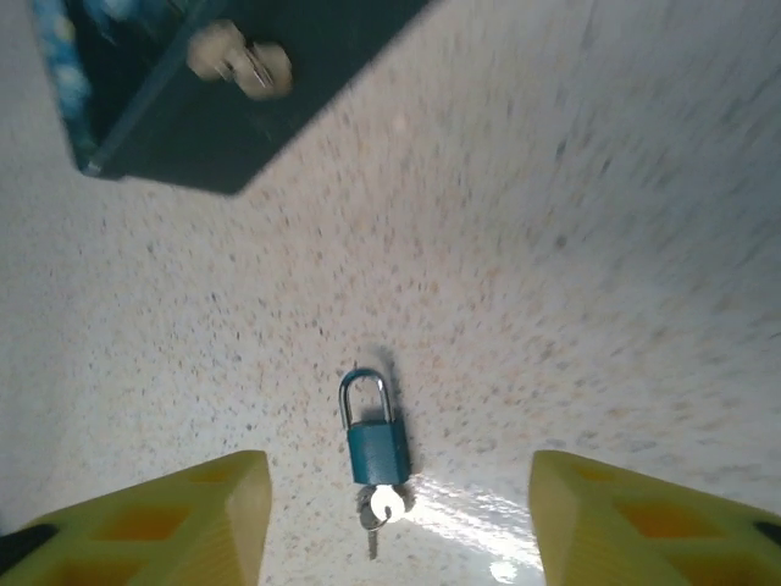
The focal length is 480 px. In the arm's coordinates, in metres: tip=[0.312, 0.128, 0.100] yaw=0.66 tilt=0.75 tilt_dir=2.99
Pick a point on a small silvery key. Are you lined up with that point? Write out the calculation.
Small silvery key: at (383, 506)
Spot straight below the gripper: (533, 407)
Offset right in the image ~ -0.065 m
Offset up in the image ~ -0.047 m
Image right, in the arm's axes = (cos(yaw), sin(yaw)) = (cos(0.66), sin(0.66)) = (0.790, 0.613)
Image up, in the arm's axes = (-sin(yaw), cos(yaw)) = (-0.613, 0.790)
Move = offset right * image right + offset up * image up = -0.065 * (0.790, 0.613) + (-0.047) * (-0.613, 0.790) = (-0.023, -0.077) m
Target = tip + move = (0.312, 0.128) + (-0.023, -0.077) = (0.289, 0.051) m
Distance to move = sqrt((-0.023)**2 + (-0.077)**2) = 0.080 m
Lined up (within 0.02 m)? 0.080 >= 0.02, so no
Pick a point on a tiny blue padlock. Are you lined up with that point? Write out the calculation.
Tiny blue padlock: at (376, 449)
Spot straight below the gripper: (533, 407)
Offset right in the image ~ -0.060 m
Offset up in the image ~ -0.020 m
Image right, in the arm's axes = (cos(yaw), sin(yaw)) = (cos(0.66), sin(0.66)) = (0.790, 0.613)
Image up, in the arm's axes = (-sin(yaw), cos(yaw)) = (-0.613, 0.790)
Move = offset right * image right + offset up * image up = -0.060 * (0.790, 0.613) + (-0.020) * (-0.613, 0.790) = (-0.035, -0.053) m
Target = tip + move = (0.312, 0.128) + (-0.035, -0.053) = (0.277, 0.075) m
Distance to move = sqrt((-0.035)**2 + (-0.053)**2) = 0.064 m
Lined up (within 0.02 m)? 0.064 >= 0.02, so no
